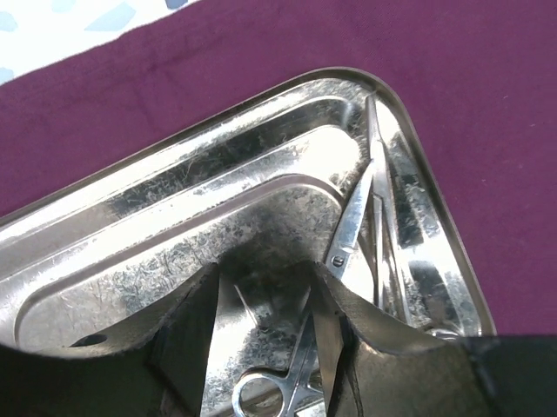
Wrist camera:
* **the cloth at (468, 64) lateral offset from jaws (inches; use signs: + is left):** -3.5
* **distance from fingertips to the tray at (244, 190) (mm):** 35
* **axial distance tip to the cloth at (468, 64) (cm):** 6.3
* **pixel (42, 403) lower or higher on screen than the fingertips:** lower
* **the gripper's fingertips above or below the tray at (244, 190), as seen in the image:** below
